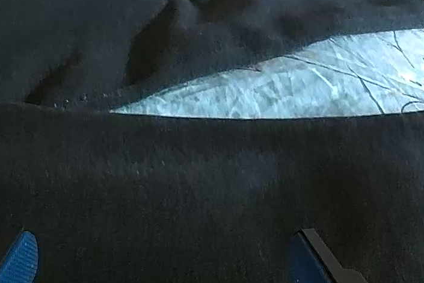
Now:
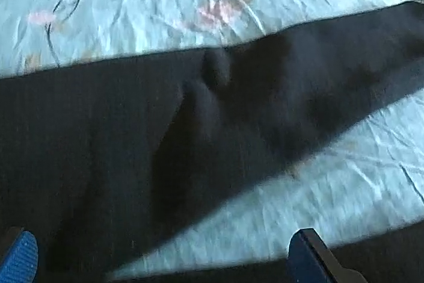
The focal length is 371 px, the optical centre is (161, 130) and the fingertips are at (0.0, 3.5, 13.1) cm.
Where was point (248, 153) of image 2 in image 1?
[217, 42]
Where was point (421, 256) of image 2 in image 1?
[374, 148]
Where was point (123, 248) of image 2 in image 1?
[94, 98]
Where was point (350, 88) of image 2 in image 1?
[316, 13]
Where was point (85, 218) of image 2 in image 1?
[63, 75]
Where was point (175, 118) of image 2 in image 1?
[156, 16]
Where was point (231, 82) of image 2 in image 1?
out of view
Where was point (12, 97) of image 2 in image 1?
out of view
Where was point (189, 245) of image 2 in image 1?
[155, 106]
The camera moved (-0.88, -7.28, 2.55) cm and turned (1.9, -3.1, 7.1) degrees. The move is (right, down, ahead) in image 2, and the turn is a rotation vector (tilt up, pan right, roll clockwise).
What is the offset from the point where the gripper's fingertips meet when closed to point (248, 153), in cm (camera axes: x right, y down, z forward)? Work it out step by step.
Same point in image 1: (217, 42)
Lens distortion: small
With the camera's turn undone = (217, 42) rotated by (-1.9, 3.1, -7.1) degrees = (227, 47)
Parallax in y = 47 - 153 = -106 px
Pixels from centre = 47 - 130 = -83 px
Depth = (focal length * move down - pixels from centre * move ahead) / parallax = (371 * (-7.28) - (-83) * 2.55) / (-106) = (-2700.88 - (-211.65)) / (-106) = -2489.23 / (-106) = 23.5 cm
Right of the camera = (x - centre x) * depth / focal length = (248 - 161) * 23.5 / 371 = 5.5 cm
Down from the camera = (y - centre y) * depth / focal length = (153 - 130) * 23.5 / 371 = 1.5 cm
From the fingertips = (right, down, depth) - fingertips = (5.5, 1.5, 23.5) - (0.0, 3.5, 13.1) = (5.5, -2.0, 10.4) cm
Would the fingertips close on that exact spot? no
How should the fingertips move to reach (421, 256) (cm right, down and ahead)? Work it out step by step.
Same point in image 1: (374, 148)
Lens distortion: too large to triangulate
Depth by eye: about 16.0 cm
Right of the camera: about 14.4 cm
Down from the camera: about 7.0 cm
From the fingertips = (right, down, depth) - fingertips = (14.4, 7.0, 16.0) - (0.0, 3.5, 13.1) = (14.4, 3.5, 2.9) cm
Would the fingertips close on that exact spot? no
